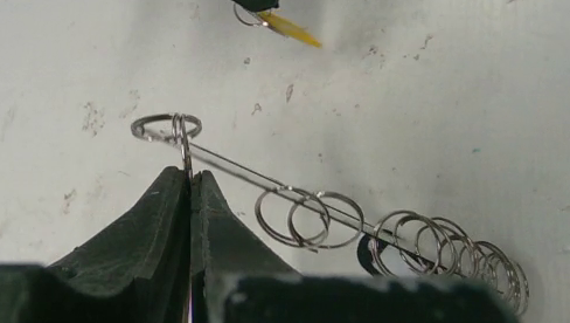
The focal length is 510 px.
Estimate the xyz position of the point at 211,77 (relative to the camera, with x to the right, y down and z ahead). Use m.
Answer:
(-0.051, -0.058, 0.345)

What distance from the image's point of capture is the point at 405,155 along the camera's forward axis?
0.852 ft

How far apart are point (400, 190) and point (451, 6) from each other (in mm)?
98

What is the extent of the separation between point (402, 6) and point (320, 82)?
0.060m

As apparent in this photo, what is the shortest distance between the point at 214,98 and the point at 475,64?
6.38 inches

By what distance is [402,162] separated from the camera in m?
0.260

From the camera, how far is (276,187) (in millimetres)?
292

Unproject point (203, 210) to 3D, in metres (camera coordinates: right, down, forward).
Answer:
(-0.017, 0.010, 0.107)

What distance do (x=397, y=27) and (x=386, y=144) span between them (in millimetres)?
66

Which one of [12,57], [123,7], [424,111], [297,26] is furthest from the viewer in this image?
[12,57]

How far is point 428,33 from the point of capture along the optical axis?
0.271 m

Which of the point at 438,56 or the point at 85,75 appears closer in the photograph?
the point at 438,56

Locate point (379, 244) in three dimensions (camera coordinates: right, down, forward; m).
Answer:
(0.044, 0.039, 0.254)

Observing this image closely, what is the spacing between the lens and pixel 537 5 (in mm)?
247

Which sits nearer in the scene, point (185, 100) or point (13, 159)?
point (185, 100)

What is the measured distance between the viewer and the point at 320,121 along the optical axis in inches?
11.42

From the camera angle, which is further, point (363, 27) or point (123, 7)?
point (123, 7)

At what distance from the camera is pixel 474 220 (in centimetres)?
23.6

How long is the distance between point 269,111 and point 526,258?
154mm

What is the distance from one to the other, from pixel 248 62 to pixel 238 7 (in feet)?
0.158

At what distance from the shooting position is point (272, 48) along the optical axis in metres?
0.323

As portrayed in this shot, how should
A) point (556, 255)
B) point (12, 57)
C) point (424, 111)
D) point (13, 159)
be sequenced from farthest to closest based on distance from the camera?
point (12, 57), point (13, 159), point (424, 111), point (556, 255)

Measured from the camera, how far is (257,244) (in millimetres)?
91
